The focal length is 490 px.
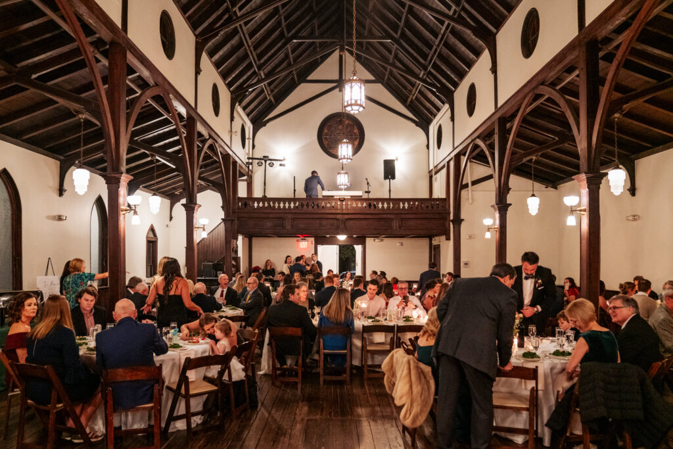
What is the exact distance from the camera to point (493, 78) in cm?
1120

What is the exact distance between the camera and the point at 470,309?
395 cm

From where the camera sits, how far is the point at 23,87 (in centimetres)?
819

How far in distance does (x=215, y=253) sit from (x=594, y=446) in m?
16.0

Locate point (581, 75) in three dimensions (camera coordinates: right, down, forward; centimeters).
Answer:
(345, -210, 697)

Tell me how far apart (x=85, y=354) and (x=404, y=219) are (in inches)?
476

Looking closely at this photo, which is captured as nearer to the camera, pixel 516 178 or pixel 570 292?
pixel 570 292

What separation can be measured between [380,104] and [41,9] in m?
13.9

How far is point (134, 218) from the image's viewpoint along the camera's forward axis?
1198 centimetres

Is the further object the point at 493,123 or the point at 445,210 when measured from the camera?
the point at 445,210

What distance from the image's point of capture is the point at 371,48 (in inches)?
687

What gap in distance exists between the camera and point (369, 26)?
16234 mm

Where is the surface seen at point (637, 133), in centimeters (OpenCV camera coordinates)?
(645, -194, 1059)

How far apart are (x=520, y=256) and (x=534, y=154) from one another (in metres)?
4.90

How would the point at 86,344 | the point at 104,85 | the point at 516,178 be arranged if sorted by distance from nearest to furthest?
the point at 86,344 < the point at 104,85 < the point at 516,178

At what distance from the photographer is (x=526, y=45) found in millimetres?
9367

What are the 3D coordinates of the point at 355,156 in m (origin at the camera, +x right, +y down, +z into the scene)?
(0.75, -2.62, 19.09)

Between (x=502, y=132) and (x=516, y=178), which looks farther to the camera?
(x=516, y=178)

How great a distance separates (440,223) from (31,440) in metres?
13.0

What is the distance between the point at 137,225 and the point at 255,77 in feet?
20.1

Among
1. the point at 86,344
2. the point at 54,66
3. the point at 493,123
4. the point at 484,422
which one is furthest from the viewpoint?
the point at 493,123

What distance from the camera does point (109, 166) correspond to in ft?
21.3

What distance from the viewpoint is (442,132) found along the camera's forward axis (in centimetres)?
1664
